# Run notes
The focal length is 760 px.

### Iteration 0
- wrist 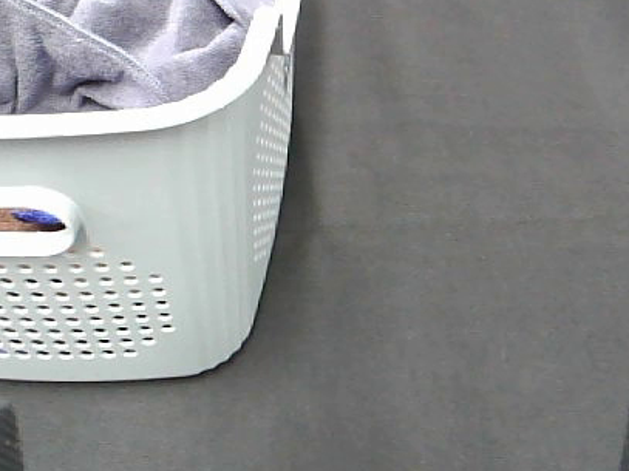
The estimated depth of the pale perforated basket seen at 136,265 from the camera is 12.5 inches.
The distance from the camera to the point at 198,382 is 16.0 inches.
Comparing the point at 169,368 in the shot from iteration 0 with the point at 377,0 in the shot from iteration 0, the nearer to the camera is the point at 169,368 in the shot from iteration 0.

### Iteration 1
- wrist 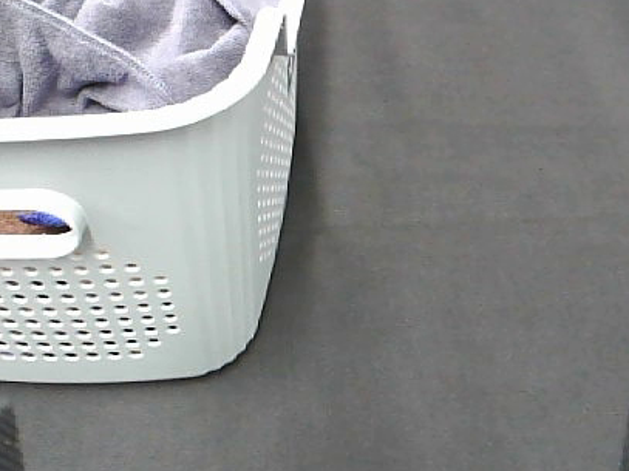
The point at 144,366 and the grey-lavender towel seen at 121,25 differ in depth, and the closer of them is the point at 144,366.
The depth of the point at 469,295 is 17.5 inches.
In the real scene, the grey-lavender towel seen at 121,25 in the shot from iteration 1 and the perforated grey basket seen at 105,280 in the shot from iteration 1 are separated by 8.4 inches, point to point.
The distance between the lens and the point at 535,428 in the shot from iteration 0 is 15.5 inches.

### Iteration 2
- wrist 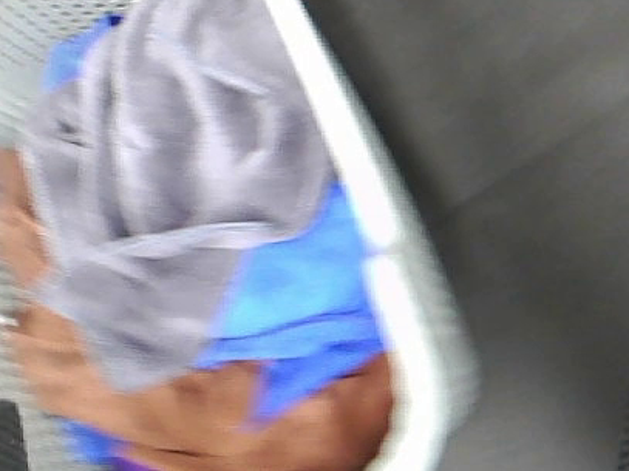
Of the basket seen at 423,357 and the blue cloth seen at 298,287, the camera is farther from the blue cloth.

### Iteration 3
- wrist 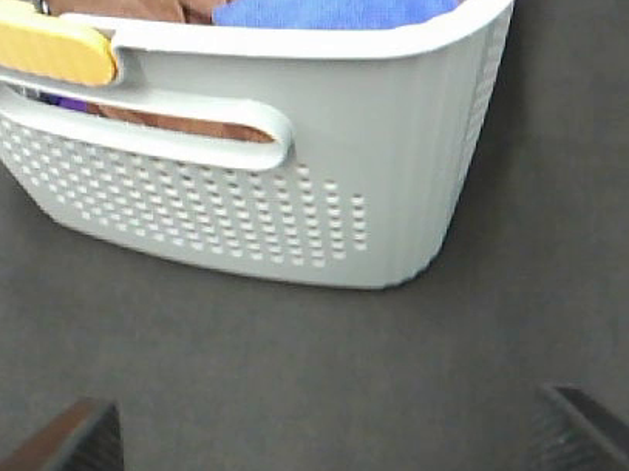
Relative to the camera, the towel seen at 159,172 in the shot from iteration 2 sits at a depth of 17.7 inches.
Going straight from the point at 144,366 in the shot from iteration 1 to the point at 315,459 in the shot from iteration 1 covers 3.9 inches.
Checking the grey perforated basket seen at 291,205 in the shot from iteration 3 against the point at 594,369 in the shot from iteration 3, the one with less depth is the grey perforated basket seen at 291,205 in the shot from iteration 3.
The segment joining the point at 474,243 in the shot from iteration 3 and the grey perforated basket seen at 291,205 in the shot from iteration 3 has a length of 5.1 inches.
